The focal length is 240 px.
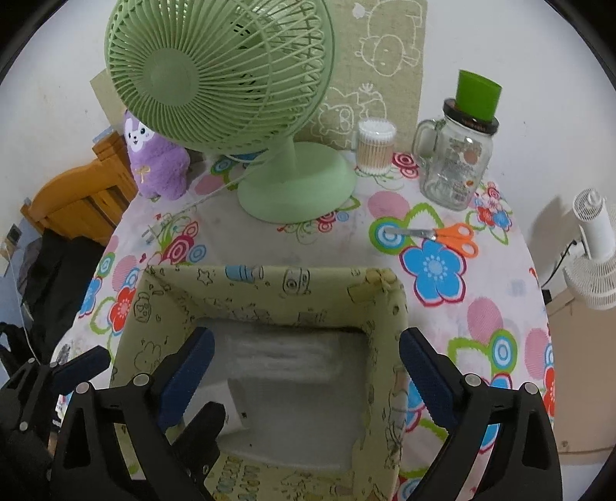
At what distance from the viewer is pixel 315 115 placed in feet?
1.082

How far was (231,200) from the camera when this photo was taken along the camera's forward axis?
334 millimetres

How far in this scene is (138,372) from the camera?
0.450 ft

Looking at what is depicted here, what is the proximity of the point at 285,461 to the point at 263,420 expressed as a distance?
0.044m

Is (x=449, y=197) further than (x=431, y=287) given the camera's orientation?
Yes

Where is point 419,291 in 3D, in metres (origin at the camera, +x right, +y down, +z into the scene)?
(0.118, 0.030, 0.227)

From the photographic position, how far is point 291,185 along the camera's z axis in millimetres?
301

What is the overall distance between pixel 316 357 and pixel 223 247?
178mm

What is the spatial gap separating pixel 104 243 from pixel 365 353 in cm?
94.6

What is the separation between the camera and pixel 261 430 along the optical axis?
0.553 feet

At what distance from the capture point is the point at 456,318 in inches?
8.11

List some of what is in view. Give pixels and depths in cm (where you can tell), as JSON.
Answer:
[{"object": "cotton swab tub", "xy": [375, 147], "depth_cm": 28.7}, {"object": "green desk fan", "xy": [296, 181], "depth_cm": 30.3}, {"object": "glass mug", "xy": [454, 166]}]

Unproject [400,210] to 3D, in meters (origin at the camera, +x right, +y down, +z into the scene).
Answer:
(0.122, -0.070, 0.287)

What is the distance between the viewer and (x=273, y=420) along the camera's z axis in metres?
0.173

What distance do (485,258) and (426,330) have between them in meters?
0.133

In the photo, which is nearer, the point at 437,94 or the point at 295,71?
the point at 295,71

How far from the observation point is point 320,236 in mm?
279

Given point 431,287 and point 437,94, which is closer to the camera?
point 431,287
